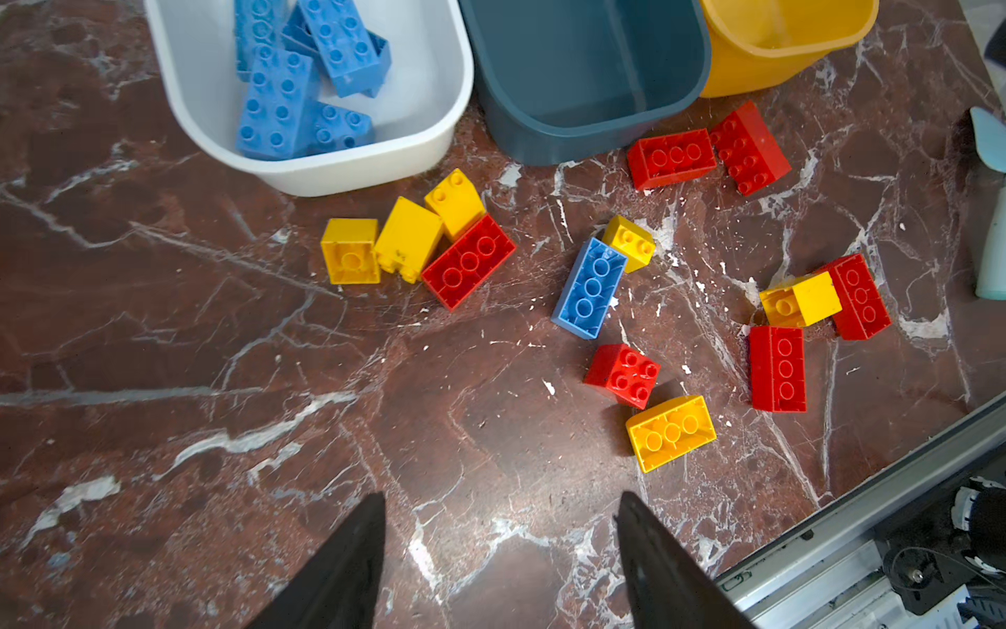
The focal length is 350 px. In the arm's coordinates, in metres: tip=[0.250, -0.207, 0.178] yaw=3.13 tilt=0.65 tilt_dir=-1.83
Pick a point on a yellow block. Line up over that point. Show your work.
Yellow block: at (672, 429)
Going straight down, the gripper lands at: (457, 424)
Gap right in the picture ≈ 0.158 m
Gap up in the picture ≈ -0.004 m
Picture right, in the arm's axes = (cos(yaw), sin(yaw)) = (cos(3.13), sin(3.13)) = (-1.000, 0.012)
Picture up, in the arm's axes = (-sin(yaw), cos(yaw)) = (-0.012, -1.000)
Move = gap right × picture right + gap up × picture up = 0.158 × (-1.000, 0.012) + (-0.004) × (-0.012, -1.000) = (-0.158, 0.006) m
Goal = tip + move = (0.250, -0.207) + (-0.158, 0.006) = (0.092, -0.201) m
Distance to move = √((-0.158)² + 0.006²) = 0.158 m
Lined up already (within 0.02 m)? 0.158 ≥ 0.02, so no
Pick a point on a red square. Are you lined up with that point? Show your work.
Red square: at (623, 372)
Going straight down, the gripper lands at: (457, 424)
Gap right in the picture ≈ 0.109 m
Gap up in the picture ≈ 0.035 m
Picture right, in the arm's axes = (cos(yaw), sin(yaw)) = (cos(3.13), sin(3.13)) = (-1.000, 0.012)
Picture up, in the arm's axes = (-sin(yaw), cos(yaw)) = (-0.012, -1.000)
Move = gap right × picture right + gap up × picture up = 0.109 × (-1.000, 0.012) + 0.035 × (-0.012, -1.000) = (-0.109, -0.034) m
Goal = tip + move = (0.250, -0.207) + (-0.109, -0.034) = (0.141, -0.241) m
Distance to move = √((-0.109)² + (-0.034)²) = 0.114 m
Lined up (within 0.02 m)? 0.114 ≥ 0.02, so no
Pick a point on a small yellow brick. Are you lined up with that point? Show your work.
Small yellow brick: at (626, 237)
Going straight down, the gripper lands at: (457, 424)
Gap right in the picture ≈ 0.119 m
Gap up in the picture ≈ 0.127 m
Picture right, in the arm's axes = (cos(yaw), sin(yaw)) = (cos(3.13), sin(3.13)) = (-1.000, 0.012)
Picture up, in the arm's axes = (-sin(yaw), cos(yaw)) = (-0.012, -1.000)
Move = gap right × picture right + gap up × picture up = 0.119 × (-1.000, 0.012) + 0.127 × (-0.012, -1.000) = (-0.121, -0.126) m
Goal = tip + move = (0.250, -0.207) + (-0.121, -0.126) = (0.129, -0.333) m
Distance to move = √((-0.121)² + (-0.126)²) = 0.175 m
Lined up (within 0.02 m)? 0.175 ≥ 0.02, so no
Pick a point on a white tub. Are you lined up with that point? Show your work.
White tub: at (417, 108)
Going straight down, the gripper lands at: (457, 424)
Gap right in the picture ≈ -0.036 m
Gap up in the picture ≈ 0.220 m
Picture right, in the arm's axes = (cos(yaw), sin(yaw)) = (cos(3.13), sin(3.13)) = (-1.000, 0.012)
Picture up, in the arm's axes = (-sin(yaw), cos(yaw)) = (-0.012, -1.000)
Move = gap right × picture right + gap up × picture up = -0.036 × (-1.000, 0.012) + 0.220 × (-0.012, -1.000) = (0.033, -0.220) m
Goal = tip + move = (0.250, -0.207) + (0.033, -0.220) = (0.283, -0.427) m
Distance to move = √(0.033² + (-0.220)²) = 0.222 m
Lined up (within 0.02 m)? 0.222 ≥ 0.02, so no
